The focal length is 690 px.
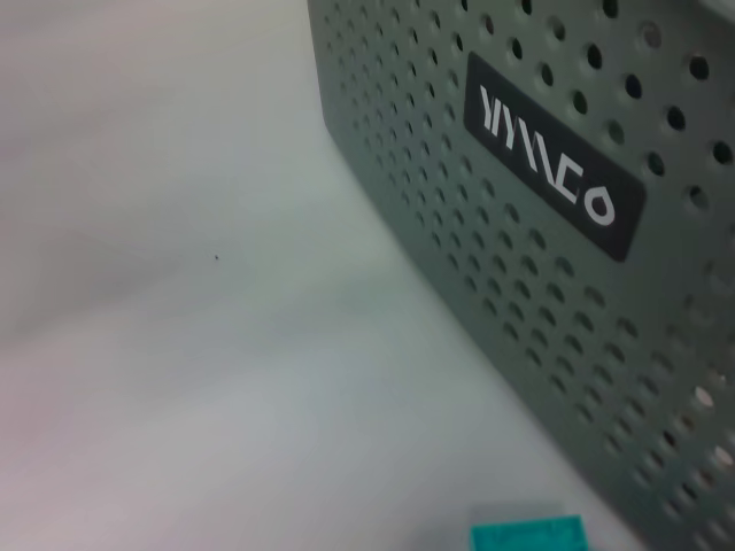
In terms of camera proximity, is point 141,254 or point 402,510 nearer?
point 402,510

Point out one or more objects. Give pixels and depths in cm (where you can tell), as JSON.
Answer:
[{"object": "bin wall", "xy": [551, 288], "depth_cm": 17.2}, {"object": "block", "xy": [527, 535]}]

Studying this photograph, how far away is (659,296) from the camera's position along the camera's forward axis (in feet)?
0.456

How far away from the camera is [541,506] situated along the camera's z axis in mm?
209

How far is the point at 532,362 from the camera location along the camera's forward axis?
19.8cm

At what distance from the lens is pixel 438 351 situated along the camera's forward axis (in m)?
0.241

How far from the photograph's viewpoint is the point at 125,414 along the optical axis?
0.757 feet

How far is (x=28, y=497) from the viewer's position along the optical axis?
8.46 inches

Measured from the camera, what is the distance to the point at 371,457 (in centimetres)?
21.9

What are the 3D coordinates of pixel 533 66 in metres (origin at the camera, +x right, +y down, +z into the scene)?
(0.032, -0.043, 0.142)

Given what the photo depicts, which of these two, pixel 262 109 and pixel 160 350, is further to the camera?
pixel 262 109

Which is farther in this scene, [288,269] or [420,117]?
[288,269]

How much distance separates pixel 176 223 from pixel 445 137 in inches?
5.30

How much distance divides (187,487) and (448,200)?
118 mm

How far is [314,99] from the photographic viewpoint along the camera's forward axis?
32.4 cm

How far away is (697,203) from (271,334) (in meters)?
0.161

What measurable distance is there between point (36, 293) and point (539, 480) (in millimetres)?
191

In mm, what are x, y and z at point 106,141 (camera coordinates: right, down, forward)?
(-119, -61, 311)
